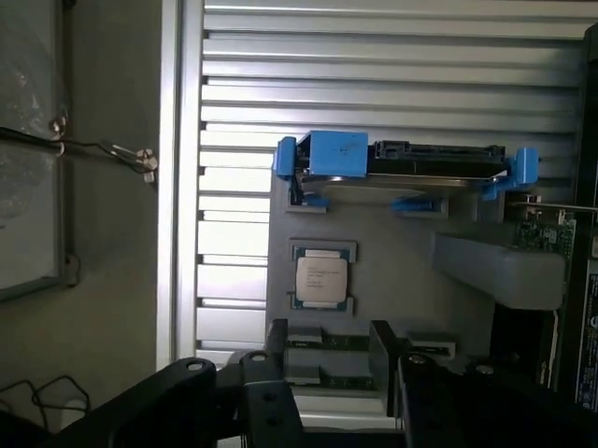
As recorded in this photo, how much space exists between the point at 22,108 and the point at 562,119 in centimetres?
119.7

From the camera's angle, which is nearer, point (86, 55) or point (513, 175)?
point (513, 175)

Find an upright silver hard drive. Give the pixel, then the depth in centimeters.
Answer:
(411,163), 16.9 centimeters

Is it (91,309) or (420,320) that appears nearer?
(420,320)

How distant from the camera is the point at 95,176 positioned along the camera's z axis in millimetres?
1155

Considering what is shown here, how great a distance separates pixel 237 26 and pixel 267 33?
27mm

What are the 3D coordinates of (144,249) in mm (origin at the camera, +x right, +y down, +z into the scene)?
(-486, 67, 1159)

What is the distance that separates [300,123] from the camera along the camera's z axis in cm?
32.3

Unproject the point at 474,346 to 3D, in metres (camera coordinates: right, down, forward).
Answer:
(0.153, 0.103, 0.316)

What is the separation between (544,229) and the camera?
10.25 inches

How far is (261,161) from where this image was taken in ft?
1.07

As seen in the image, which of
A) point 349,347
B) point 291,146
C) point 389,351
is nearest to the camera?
point 389,351

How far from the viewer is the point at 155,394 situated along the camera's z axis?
3.44 inches

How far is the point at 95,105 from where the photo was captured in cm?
112.4

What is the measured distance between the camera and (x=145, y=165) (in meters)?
0.76

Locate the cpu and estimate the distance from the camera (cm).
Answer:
(321, 277), 30.7 cm

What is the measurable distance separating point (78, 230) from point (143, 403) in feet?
4.18

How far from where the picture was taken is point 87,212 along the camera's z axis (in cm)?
116.3

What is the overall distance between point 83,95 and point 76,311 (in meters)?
0.69
